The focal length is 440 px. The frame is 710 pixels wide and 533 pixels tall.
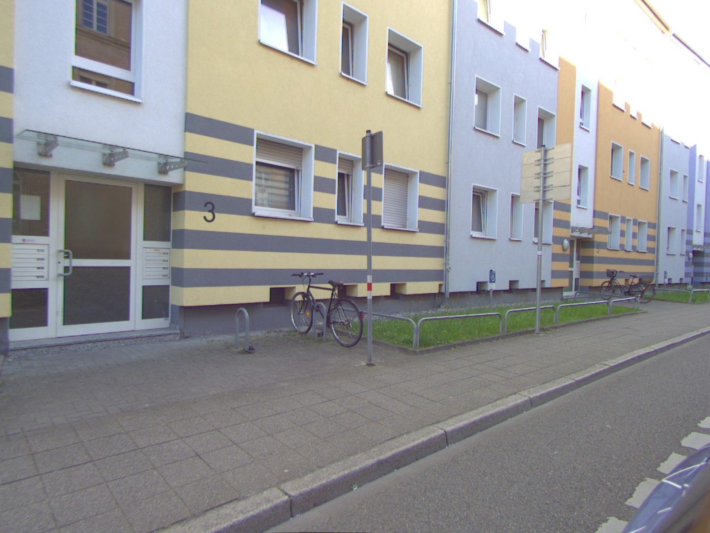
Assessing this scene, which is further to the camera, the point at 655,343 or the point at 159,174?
the point at 655,343

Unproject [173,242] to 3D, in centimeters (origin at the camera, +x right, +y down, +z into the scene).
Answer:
(-281, -36, 662)

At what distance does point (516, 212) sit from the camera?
546 inches

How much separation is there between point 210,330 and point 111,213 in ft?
9.86

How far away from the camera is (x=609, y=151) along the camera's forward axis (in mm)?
17666

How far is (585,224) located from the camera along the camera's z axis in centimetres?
1675

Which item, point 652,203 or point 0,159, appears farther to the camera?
point 652,203

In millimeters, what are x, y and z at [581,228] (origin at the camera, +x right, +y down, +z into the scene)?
(7879, -1280, 16057)

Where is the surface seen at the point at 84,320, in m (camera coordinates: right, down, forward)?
(-3.73, 0.72, 5.81)

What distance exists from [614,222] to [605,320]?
10280mm

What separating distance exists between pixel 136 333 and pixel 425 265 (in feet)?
22.0

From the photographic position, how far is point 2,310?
15.8 feet

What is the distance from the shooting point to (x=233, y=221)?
693cm

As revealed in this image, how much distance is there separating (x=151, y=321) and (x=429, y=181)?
6904mm

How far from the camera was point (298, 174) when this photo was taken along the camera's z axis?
8.33 m

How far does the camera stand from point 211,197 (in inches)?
260

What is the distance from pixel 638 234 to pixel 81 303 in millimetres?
21622

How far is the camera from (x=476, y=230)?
12.6m

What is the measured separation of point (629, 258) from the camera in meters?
19.5

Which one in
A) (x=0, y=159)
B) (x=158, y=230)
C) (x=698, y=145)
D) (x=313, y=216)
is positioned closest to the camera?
(x=0, y=159)

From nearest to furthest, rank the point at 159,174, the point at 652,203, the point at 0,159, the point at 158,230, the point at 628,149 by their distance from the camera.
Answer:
the point at 0,159
the point at 159,174
the point at 158,230
the point at 628,149
the point at 652,203

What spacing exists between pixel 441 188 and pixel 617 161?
12111 mm

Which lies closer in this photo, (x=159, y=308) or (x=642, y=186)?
(x=159, y=308)
